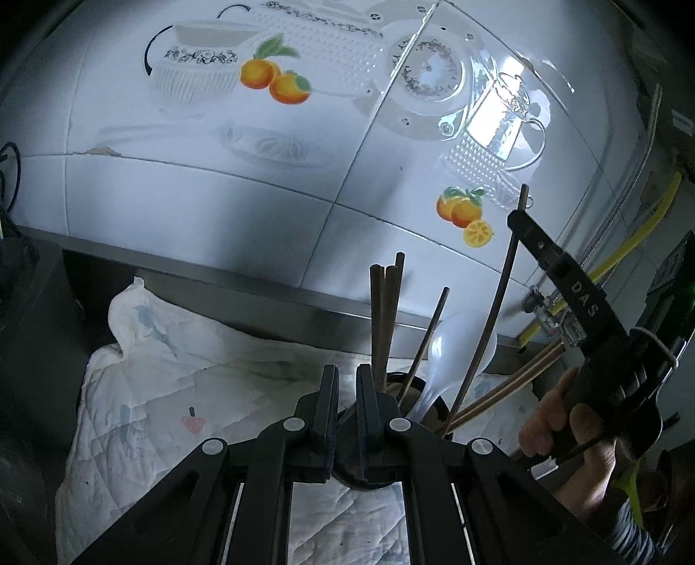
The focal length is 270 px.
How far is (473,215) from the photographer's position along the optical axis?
0.904ft

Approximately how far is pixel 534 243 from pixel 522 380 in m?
0.12

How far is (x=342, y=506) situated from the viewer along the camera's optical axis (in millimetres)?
232

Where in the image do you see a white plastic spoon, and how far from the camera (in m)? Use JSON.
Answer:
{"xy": [460, 347], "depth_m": 0.271}

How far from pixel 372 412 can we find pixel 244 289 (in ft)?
0.74

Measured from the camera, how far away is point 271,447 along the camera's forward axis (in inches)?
2.67

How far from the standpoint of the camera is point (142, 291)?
227 millimetres

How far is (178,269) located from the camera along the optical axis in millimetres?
245

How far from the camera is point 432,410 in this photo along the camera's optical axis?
27.2cm

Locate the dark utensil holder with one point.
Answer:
(427, 423)

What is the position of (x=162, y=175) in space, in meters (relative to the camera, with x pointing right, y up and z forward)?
(-0.178, 0.121, 0.190)

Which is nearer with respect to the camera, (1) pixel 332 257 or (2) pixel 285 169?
(2) pixel 285 169

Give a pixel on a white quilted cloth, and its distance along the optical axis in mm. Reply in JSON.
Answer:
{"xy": [174, 391], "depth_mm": 247}

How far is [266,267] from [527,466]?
0.30 m

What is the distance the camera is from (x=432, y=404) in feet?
0.88

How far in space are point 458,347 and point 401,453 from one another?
0.745 feet

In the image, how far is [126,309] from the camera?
0.21 metres

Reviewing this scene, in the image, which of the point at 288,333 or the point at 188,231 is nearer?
the point at 188,231

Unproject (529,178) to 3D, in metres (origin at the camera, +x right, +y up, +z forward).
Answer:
(0.221, 0.149, 0.246)

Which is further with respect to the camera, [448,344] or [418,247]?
[418,247]
